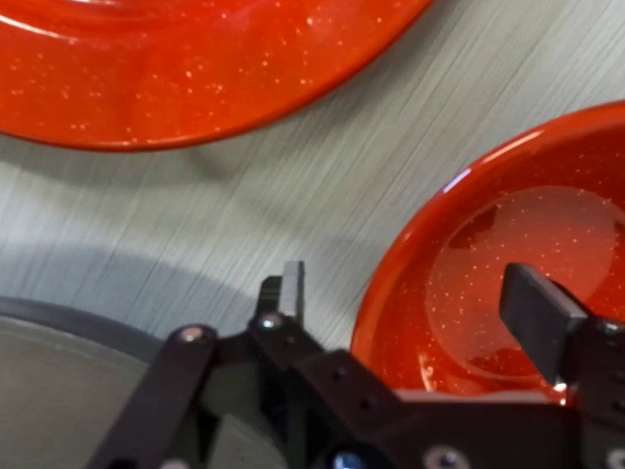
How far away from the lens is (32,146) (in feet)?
0.585

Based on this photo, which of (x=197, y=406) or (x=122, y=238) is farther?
(x=122, y=238)

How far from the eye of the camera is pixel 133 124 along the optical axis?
0.153m

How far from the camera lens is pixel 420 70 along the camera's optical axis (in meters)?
0.170

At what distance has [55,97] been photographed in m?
0.152

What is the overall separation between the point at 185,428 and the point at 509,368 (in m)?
0.170

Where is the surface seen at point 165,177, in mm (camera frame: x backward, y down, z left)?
(-182, -22, 56)

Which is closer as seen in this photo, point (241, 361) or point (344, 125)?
point (241, 361)

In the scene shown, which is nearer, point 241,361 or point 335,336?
point 241,361

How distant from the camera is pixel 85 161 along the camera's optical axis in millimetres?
180

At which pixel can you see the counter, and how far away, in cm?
(366, 157), 18.0 cm

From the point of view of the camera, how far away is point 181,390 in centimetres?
9.5

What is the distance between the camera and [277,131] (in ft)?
0.579

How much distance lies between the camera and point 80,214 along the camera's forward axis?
0.187 metres

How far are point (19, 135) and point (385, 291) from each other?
125 mm

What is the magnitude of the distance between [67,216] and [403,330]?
13.9 centimetres

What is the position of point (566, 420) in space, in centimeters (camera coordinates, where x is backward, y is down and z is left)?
(-9.1, 3.6, -4.8)

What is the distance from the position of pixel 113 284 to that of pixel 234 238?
2.17 inches
